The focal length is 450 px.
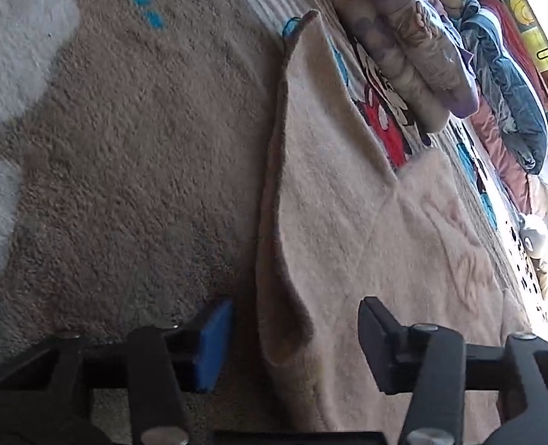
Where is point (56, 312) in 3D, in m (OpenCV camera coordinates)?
(-0.056, 0.023, 0.104)

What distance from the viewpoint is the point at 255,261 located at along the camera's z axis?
172mm

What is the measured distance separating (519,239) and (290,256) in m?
1.084

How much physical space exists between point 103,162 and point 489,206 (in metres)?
0.816

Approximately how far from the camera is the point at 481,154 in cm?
111.0

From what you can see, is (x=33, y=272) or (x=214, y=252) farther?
(x=214, y=252)

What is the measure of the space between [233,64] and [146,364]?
0.169 metres

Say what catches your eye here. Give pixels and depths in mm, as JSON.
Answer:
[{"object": "sweater", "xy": [357, 225], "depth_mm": 229}]

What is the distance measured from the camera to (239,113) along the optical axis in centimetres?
20.2

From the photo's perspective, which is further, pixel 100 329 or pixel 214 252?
pixel 214 252

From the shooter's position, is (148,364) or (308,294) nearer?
(148,364)

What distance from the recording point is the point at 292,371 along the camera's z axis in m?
0.141

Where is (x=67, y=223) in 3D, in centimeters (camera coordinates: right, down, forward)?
(-5.7, 0.1, 11.5)

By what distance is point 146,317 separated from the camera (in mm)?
125

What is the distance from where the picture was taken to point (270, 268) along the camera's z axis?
16.5cm

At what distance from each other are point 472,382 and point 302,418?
71mm

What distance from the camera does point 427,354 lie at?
0.280 ft

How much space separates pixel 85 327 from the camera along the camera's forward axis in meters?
0.109
